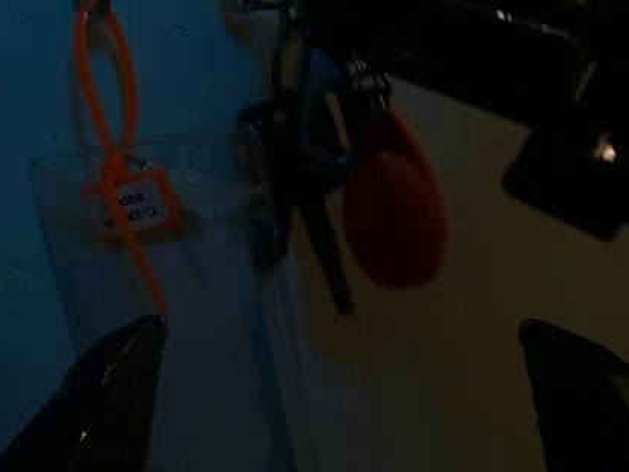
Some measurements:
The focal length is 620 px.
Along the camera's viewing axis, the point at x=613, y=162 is 122 millimeters out.
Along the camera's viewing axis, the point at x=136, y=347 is 92 millimeters out.
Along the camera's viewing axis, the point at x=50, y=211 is 147 millimeters out.
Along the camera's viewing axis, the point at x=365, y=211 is 148 millimeters out.
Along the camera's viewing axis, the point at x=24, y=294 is 145 millimeters out.
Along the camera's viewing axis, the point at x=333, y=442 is 208 millimeters out.
